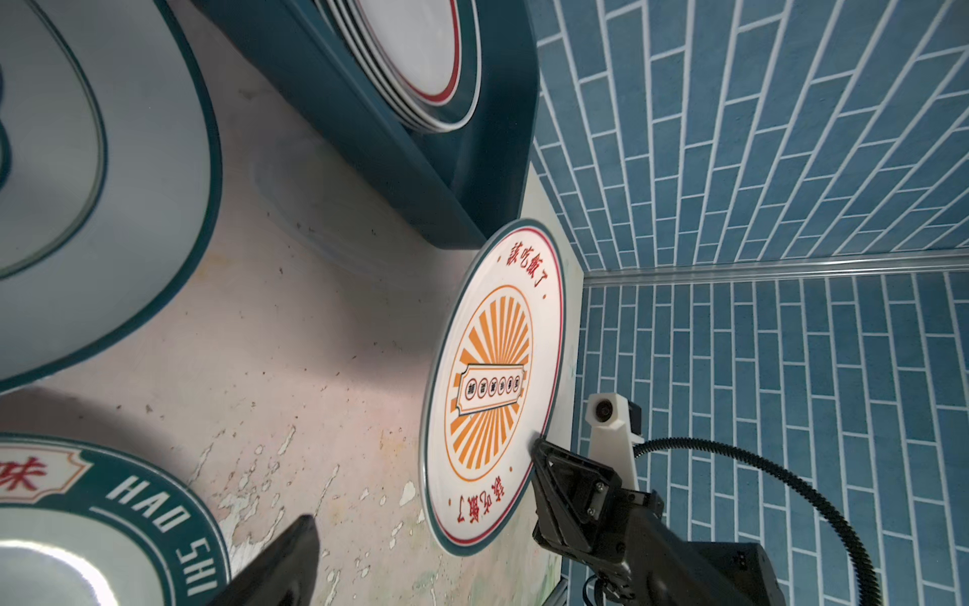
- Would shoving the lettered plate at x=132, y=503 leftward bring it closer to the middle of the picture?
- No.
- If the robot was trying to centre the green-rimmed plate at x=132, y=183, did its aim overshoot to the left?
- No.
